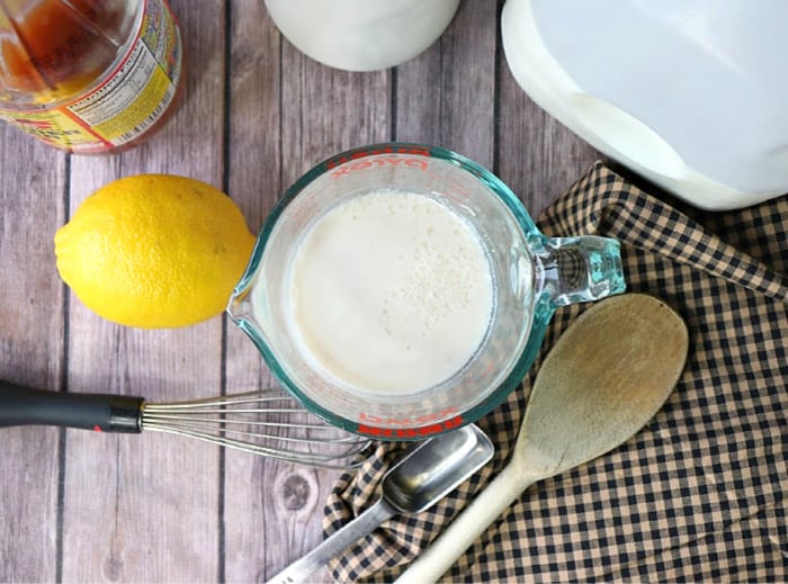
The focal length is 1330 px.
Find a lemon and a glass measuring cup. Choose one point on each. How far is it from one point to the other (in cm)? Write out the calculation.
Lemon: at (154, 251), depth ~ 49.9 cm
Glass measuring cup: at (511, 288), depth ~ 47.5 cm
Offset in the image plane ~ 13.3 cm
Depth offset = 49.9 - 47.5 = 2.4 cm
Total distance = sqrt(offset in the image plane**2 + depth offset**2) = sqrt(13.3**2 + 2.4**2) = 13.5 cm
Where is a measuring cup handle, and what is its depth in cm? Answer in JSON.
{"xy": [580, 269], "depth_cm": 44.9}
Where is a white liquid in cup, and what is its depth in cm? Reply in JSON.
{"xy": [390, 292], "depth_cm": 47.0}
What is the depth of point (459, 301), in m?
0.47
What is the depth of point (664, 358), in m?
0.54
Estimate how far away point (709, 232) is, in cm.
53.5
